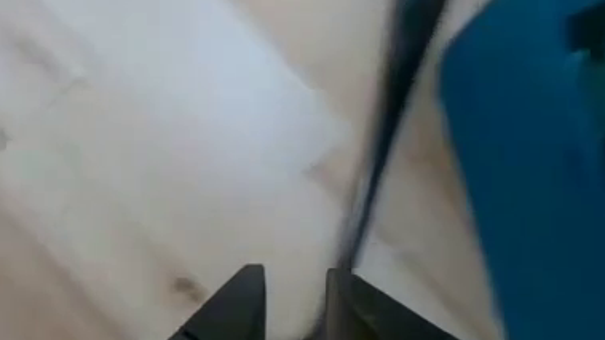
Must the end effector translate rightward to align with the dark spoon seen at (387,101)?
Yes.
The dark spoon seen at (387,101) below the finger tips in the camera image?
No.
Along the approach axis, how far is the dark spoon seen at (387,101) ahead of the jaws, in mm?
73 mm.
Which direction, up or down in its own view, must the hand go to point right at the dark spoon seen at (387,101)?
Up.
